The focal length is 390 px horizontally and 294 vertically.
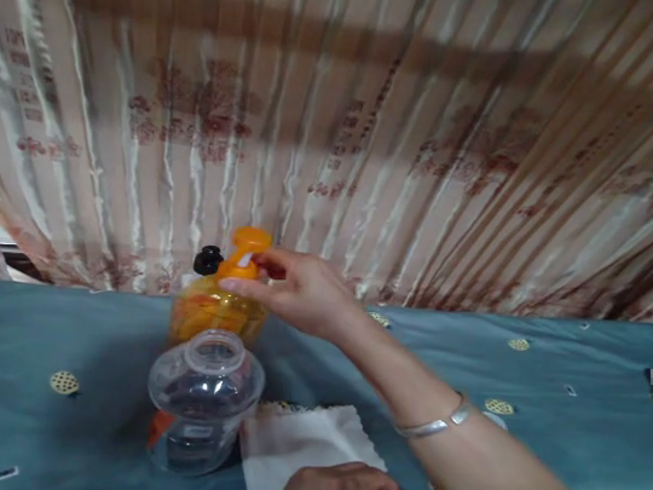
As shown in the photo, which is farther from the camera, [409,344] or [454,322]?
[454,322]

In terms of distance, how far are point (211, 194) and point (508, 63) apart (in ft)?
2.066

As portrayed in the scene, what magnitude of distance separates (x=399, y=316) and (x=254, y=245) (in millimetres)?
430

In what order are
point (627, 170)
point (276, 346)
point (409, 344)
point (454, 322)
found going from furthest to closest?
point (627, 170), point (454, 322), point (409, 344), point (276, 346)

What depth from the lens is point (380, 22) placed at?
72.1 cm

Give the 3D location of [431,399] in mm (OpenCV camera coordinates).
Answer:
(66, 132, 244)

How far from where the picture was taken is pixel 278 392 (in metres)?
0.451

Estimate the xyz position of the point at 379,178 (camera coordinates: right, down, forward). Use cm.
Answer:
(11.2, -19.3, 94.1)

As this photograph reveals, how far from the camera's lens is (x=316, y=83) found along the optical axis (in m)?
0.763

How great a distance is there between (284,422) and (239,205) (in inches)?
24.83

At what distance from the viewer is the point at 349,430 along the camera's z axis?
0.422 meters

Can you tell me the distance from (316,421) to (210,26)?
2.547 feet

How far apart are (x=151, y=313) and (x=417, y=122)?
0.712m

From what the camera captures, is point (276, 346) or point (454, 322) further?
point (454, 322)

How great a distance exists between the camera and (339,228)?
3.183ft

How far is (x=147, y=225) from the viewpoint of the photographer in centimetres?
88.9

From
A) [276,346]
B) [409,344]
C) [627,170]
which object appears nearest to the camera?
[276,346]

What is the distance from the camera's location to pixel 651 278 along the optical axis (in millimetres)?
1304

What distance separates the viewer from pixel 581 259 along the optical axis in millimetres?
1248

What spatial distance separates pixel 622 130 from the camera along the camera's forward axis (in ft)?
3.317

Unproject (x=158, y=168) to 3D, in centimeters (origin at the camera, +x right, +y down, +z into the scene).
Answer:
(-34.8, -20.7, 79.0)

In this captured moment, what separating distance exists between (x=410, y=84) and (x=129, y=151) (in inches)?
22.01
